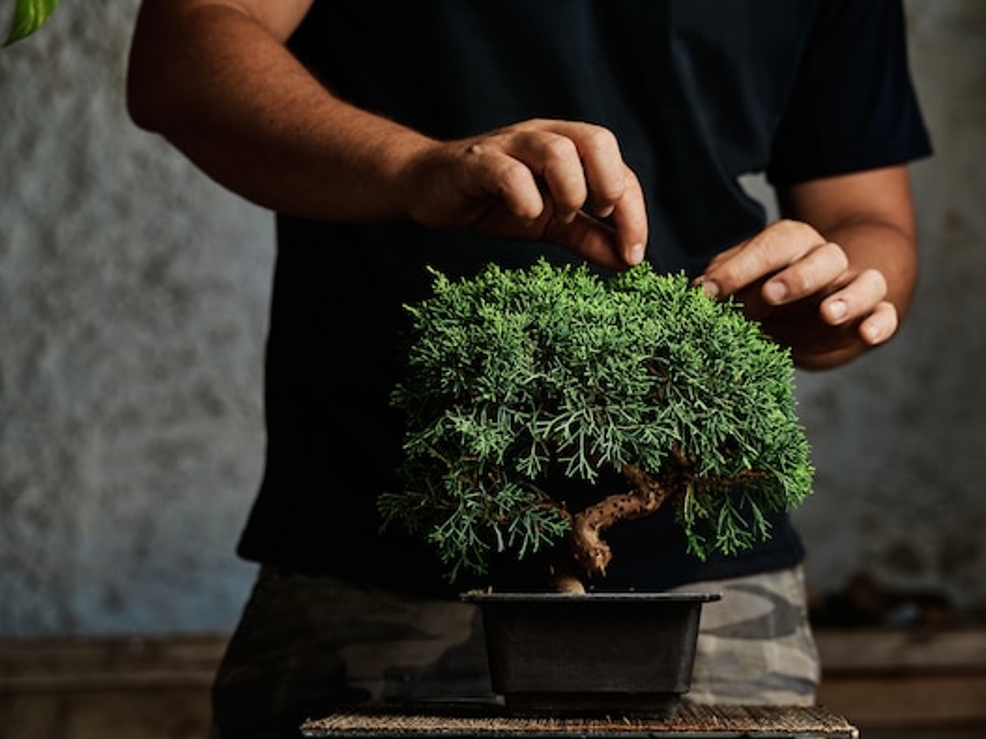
Wider than 0.39 m? I mean the juniper bonsai. (yes/no)
no
For the log: distance between the dark rectangular pot @ (592, 652) and the juniper bonsai @ (590, 418)? (Unit: metres) Number only.
0.15
